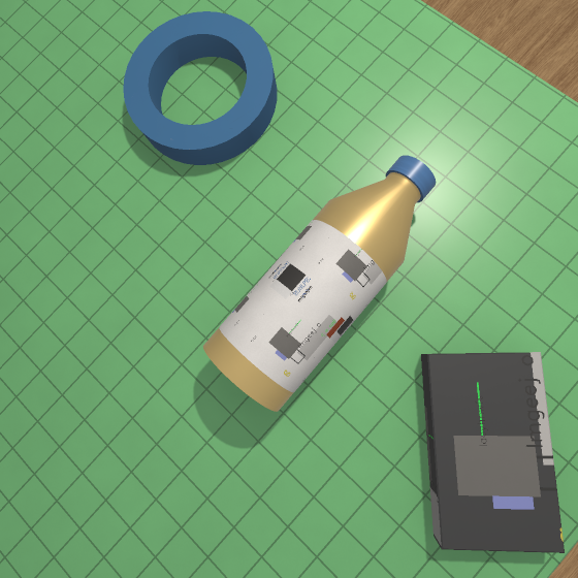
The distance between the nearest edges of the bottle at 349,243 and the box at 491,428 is 4.9 centimeters.
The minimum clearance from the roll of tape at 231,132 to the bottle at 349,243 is 8.6 centimeters.
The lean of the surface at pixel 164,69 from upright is 0 deg.
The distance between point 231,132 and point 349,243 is 13.1 centimeters.
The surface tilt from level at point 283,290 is 19 deg.
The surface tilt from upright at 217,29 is 89 deg.
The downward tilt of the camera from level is 79 deg.
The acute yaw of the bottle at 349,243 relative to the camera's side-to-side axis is 49 deg.
